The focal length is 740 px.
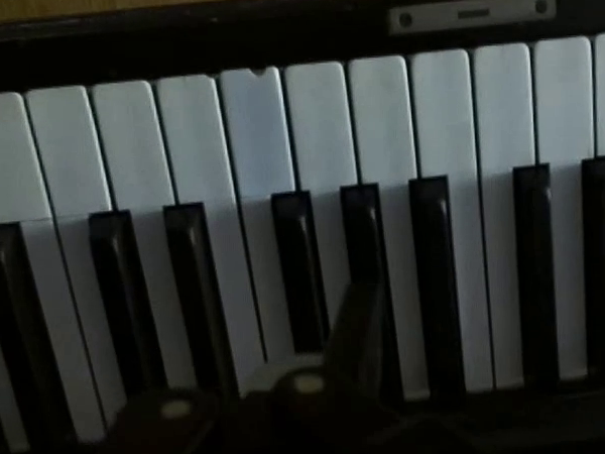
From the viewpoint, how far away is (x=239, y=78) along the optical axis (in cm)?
28.5

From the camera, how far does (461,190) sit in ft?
0.952

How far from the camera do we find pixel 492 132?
0.927 ft

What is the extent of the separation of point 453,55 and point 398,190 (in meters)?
0.056

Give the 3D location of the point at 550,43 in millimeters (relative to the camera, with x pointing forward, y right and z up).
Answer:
(271, 94, 70)

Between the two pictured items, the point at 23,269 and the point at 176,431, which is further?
the point at 23,269

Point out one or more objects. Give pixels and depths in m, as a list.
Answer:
- black key (364, 217): 0.290 m
- keyboard (63, 137): 0.298 m
- metal plate (471, 13): 0.290 m

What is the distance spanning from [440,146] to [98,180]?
0.432 feet

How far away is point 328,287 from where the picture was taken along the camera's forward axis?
305mm

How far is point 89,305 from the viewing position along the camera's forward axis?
12.46 inches

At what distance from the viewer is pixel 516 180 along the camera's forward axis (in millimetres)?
285

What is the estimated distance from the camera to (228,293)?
310 millimetres

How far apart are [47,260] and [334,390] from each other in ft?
0.730

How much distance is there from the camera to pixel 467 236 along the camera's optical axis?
0.969 ft

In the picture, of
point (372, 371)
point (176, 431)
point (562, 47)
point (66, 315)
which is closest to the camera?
point (176, 431)

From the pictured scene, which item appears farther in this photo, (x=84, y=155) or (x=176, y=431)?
(x=84, y=155)

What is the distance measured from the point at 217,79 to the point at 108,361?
0.412 ft

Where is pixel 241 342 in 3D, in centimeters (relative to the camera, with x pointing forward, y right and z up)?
(31.6, -2.4, -4.8)
